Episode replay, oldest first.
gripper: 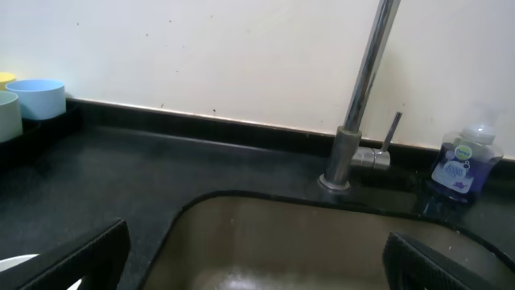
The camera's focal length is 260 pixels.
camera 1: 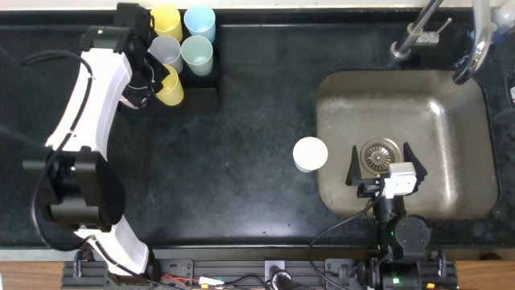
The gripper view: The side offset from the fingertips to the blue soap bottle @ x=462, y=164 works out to ten inches to the right.
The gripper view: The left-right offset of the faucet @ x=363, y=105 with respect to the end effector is four inches to the right.
